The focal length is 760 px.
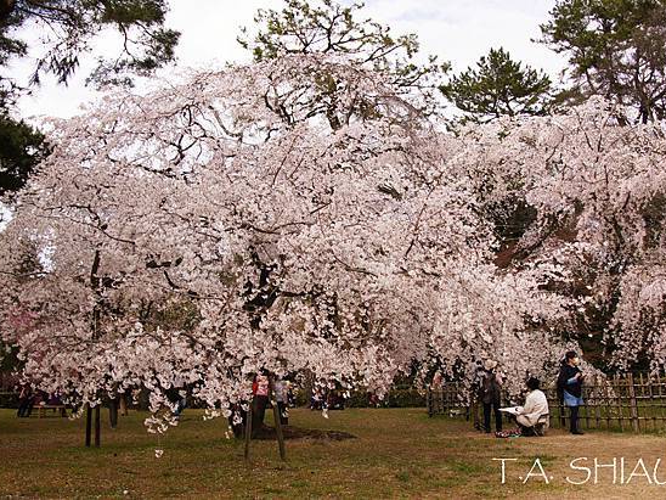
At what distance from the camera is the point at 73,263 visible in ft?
39.3

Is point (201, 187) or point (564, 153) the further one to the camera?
point (564, 153)

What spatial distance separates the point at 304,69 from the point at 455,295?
6347 millimetres

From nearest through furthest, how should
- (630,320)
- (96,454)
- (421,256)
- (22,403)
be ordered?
(421,256) → (96,454) → (630,320) → (22,403)

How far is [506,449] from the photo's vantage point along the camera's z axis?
11530 millimetres

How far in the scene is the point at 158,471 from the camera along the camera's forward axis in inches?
379

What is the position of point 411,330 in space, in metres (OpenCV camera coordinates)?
(1.22, 1.24, 11.84)

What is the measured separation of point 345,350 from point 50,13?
6.65 meters

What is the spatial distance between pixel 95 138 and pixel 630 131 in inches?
431

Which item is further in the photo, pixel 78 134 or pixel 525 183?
pixel 525 183

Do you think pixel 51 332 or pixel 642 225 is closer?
pixel 51 332

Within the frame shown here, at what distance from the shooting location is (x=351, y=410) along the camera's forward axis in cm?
2632

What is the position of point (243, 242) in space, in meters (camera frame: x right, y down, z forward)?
(-1.15, -0.09, 9.91)

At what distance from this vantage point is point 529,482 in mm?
8007

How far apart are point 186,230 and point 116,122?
337cm

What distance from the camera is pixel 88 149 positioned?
1214 cm

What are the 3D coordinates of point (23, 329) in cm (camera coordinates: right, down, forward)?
(-521, 133, 1297)

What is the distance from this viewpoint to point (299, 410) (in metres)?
27.0

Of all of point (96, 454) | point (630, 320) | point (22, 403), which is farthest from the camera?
point (22, 403)

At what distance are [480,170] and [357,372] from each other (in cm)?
934

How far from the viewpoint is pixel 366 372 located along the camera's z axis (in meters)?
9.87

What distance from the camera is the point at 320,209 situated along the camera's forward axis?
10410 mm

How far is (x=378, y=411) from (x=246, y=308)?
15.7 metres
